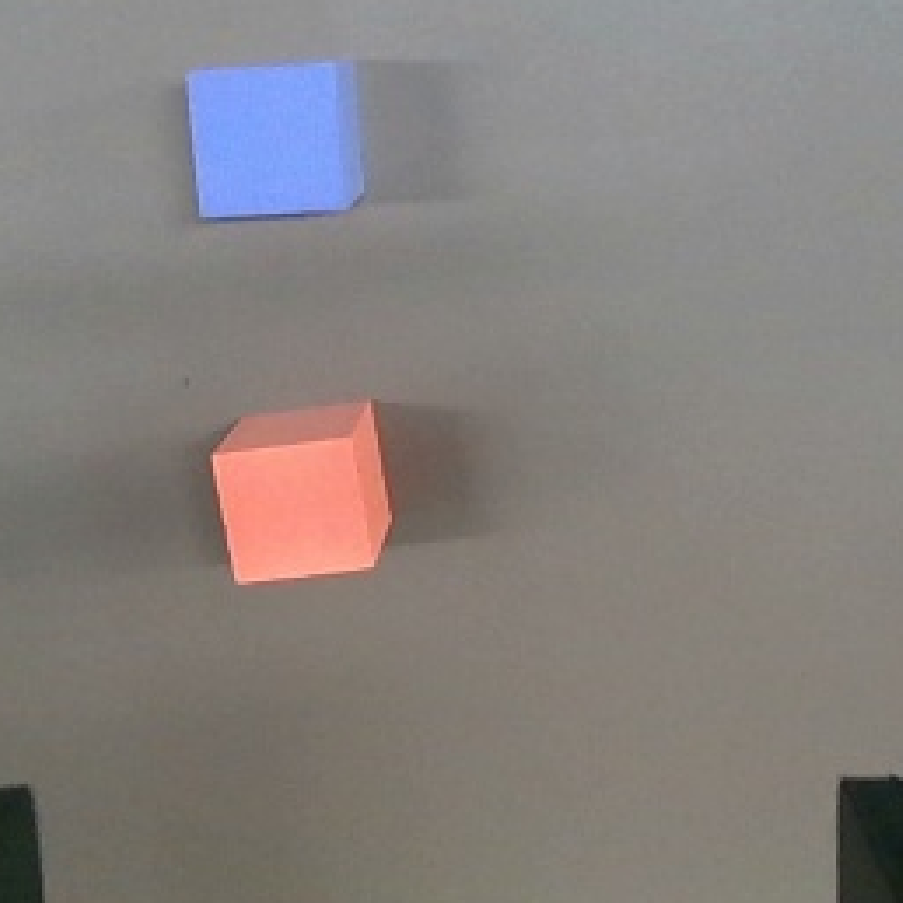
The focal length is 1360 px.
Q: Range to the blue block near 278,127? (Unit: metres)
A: The depth is 0.548 metres.
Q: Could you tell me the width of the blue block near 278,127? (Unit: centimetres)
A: Just about 6.7 centimetres.
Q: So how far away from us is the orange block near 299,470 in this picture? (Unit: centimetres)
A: Roughly 57.6 centimetres.
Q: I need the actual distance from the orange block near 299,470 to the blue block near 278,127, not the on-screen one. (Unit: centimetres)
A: About 14.5 centimetres, straight-line.
